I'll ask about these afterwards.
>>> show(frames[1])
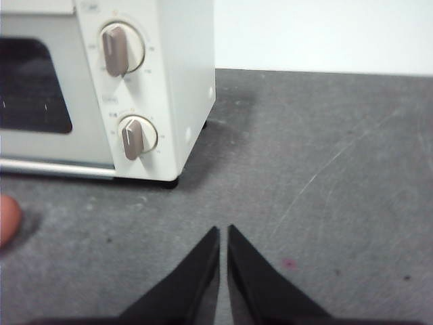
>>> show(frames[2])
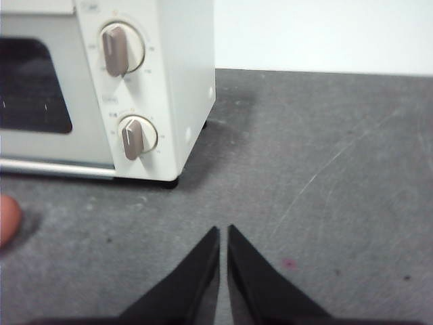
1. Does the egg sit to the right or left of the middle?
left
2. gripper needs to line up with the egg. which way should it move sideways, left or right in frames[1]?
left
